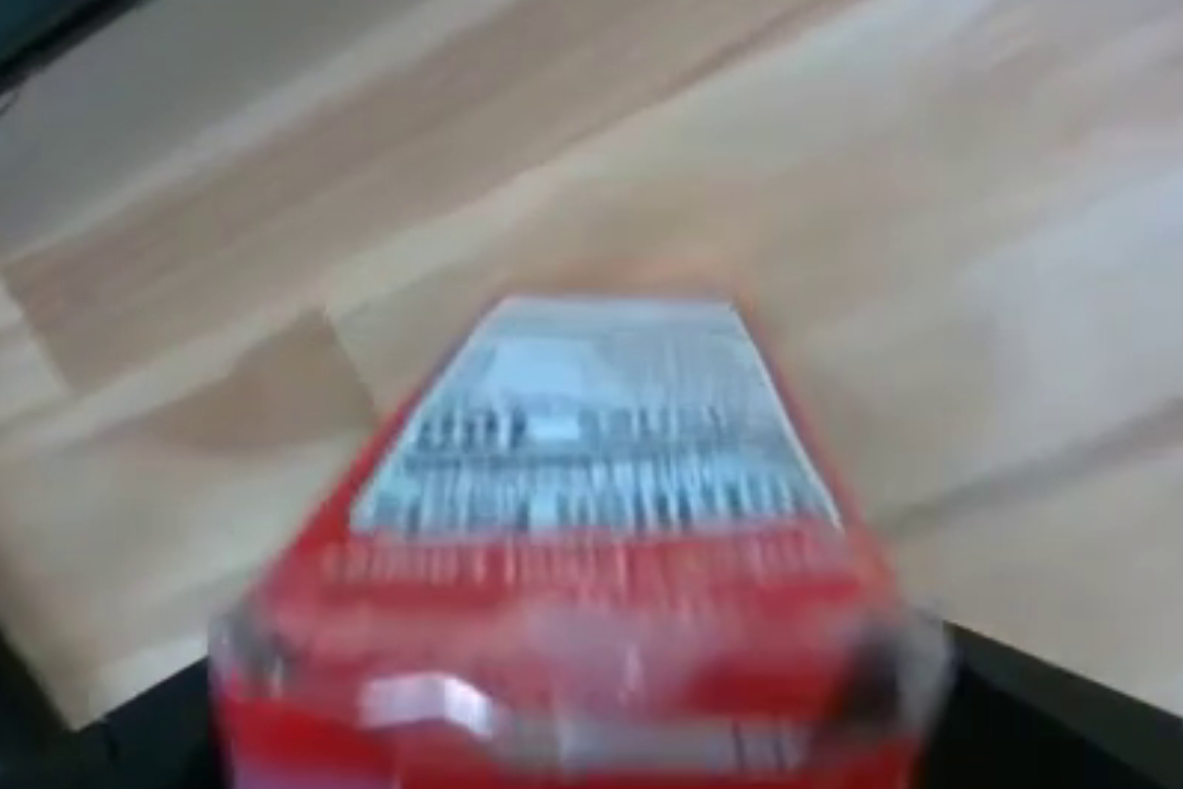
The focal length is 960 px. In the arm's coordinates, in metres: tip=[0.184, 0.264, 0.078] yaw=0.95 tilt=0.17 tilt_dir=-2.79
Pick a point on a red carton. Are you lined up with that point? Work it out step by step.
Red carton: at (576, 671)
Spot straight below the gripper: (612, 641)
Offset right in the image: about 0.001 m
Offset up in the image: about 0.021 m, ignoring height (the point only appears below the landing spot because of the viewpoint)
Image right, in the arm's axes = (cos(yaw), sin(yaw)) = (cos(0.95), sin(0.95)) = (0.582, 0.813)
Image up, in the arm's axes = (-sin(yaw), cos(yaw)) = (-0.813, 0.582)
Move = offset right * image right + offset up * image up = 0.001 * (0.582, 0.813) + 0.021 * (-0.813, 0.582) = (-0.016, 0.013) m
New position = tip + move = (0.184, 0.264) + (-0.016, 0.013) = (0.168, 0.277) m
Length of the move = sqrt((-0.016)^2 + 0.013^2) = 0.021 m
Lined up (within 0.02 m)? 0.021 >= 0.02, so no
